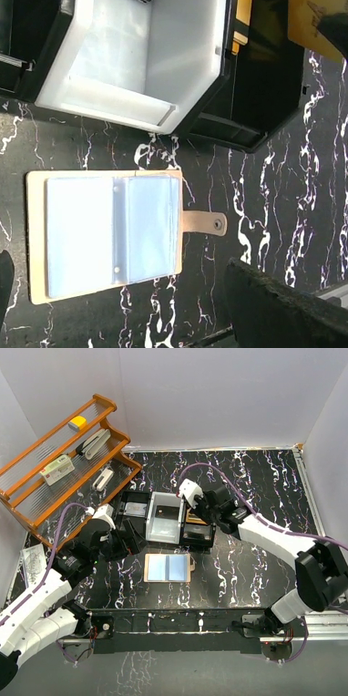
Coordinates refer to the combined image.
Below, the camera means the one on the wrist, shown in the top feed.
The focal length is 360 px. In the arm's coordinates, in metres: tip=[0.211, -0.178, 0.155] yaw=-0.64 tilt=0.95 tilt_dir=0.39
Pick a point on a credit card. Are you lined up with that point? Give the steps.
Credit card: at (309, 14)
Going straight down, the gripper lands at: (7, 228)
Error right in the picture ≈ 0.206 m
Error up in the picture ≈ 0.166 m
Picture right, in the arm's axes = (cos(yaw), sin(yaw)) = (cos(-0.64), sin(-0.64)) = (0.802, -0.597)
Picture up, in the arm's axes = (-sin(yaw), cos(yaw)) = (0.597, 0.802)
Move = error right × picture right + error up × picture up = 0.206 × (0.802, -0.597) + 0.166 × (0.597, 0.802) = (0.264, 0.010) m
Target = tip + move = (0.211, -0.178) + (0.264, 0.010) = (0.475, -0.168) m
Length of the move = √(0.264² + 0.010²) = 0.264 m
Lined up (within 0.02 m)? 0.264 ≥ 0.02, so no
